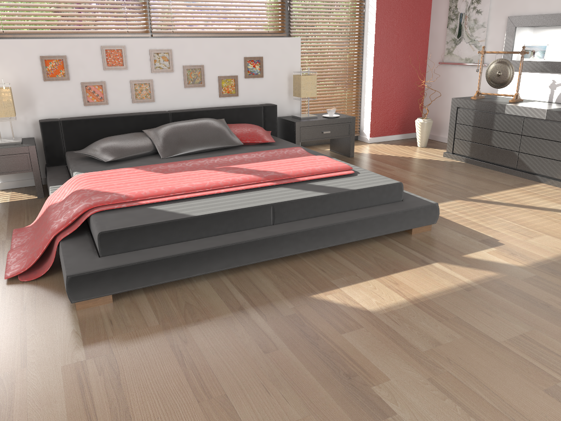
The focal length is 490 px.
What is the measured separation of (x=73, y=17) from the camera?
4289 millimetres

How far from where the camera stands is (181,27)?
4669 mm

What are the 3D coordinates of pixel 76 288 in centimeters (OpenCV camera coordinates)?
(-91, 35, 217)

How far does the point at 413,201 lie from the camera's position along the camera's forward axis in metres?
3.09

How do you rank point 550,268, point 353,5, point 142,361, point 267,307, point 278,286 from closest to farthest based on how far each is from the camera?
point 142,361
point 267,307
point 278,286
point 550,268
point 353,5

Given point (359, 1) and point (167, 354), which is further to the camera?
point (359, 1)

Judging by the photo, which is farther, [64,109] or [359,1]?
[359,1]

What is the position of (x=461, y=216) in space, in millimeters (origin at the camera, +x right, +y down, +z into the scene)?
(1252, 44, 3360)

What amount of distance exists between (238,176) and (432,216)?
4.09ft

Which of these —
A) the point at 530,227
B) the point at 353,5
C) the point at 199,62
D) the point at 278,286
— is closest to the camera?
the point at 278,286

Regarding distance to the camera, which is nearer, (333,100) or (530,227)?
(530,227)

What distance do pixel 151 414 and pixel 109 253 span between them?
974 mm

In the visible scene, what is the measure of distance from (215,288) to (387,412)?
1.10 m

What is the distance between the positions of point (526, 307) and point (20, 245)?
2.73 m

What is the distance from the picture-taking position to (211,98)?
4.71 metres

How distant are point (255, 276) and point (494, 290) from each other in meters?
1.19

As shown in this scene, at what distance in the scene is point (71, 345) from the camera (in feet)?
6.48

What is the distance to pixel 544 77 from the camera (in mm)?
4576

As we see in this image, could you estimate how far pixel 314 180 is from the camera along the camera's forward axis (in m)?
3.14

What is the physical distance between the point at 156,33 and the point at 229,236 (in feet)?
9.45

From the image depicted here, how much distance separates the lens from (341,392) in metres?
1.69

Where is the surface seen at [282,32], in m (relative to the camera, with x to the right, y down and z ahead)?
(0.02, -1.88, 5.13)

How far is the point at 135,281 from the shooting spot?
2286 millimetres
